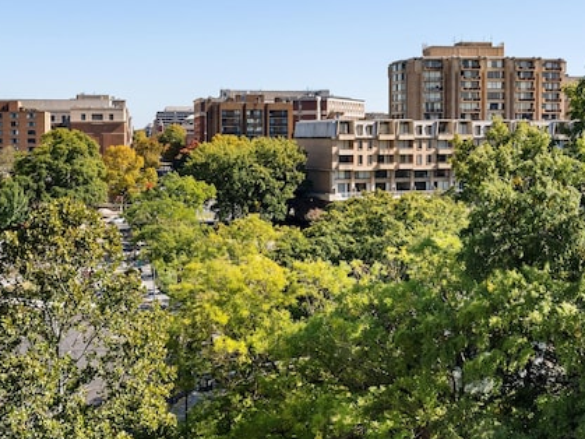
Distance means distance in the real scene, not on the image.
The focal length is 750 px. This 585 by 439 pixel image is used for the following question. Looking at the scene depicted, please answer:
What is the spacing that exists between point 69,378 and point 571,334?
11.9m

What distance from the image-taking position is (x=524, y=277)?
1786 centimetres

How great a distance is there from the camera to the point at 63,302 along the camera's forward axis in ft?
62.0

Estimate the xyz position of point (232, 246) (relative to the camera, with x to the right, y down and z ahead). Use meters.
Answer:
(-3.10, 1.40, 38.47)

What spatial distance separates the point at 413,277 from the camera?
23.5 metres

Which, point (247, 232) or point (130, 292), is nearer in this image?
point (130, 292)

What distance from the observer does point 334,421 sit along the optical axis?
19930 mm

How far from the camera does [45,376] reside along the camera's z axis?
1746cm

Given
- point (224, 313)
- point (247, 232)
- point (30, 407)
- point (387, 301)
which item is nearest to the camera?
point (30, 407)

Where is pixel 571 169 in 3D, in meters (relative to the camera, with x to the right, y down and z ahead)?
(6.89, -1.23, 18.97)

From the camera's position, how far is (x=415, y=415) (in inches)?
793

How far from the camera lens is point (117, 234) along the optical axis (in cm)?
2081

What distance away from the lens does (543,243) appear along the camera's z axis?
59.3 feet

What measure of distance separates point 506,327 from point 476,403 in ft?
6.67

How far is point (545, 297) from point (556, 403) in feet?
7.43

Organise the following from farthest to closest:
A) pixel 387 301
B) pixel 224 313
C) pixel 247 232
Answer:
1. pixel 247 232
2. pixel 224 313
3. pixel 387 301

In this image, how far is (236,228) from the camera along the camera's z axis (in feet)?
157

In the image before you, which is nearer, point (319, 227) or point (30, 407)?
point (30, 407)

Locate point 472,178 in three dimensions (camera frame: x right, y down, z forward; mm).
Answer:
(5120, -1179, 21702)

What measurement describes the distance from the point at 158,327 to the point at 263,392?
18.0ft

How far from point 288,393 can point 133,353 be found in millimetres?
6456

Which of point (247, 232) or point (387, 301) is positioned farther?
point (247, 232)

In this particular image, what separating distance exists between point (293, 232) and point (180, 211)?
18499 mm
